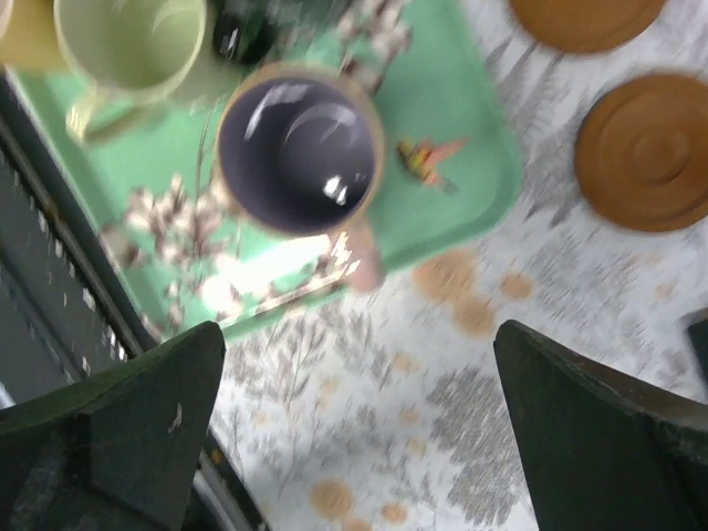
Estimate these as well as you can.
- If this photo were printed on thin paper and viewed from the front, which side would the reddish coaster @ x=662, y=133 be on, right or left?
- right
- Sorting detections by x descending, would the reddish coaster @ x=662, y=133 come before or after an object sitting exactly at the image centre?
- before
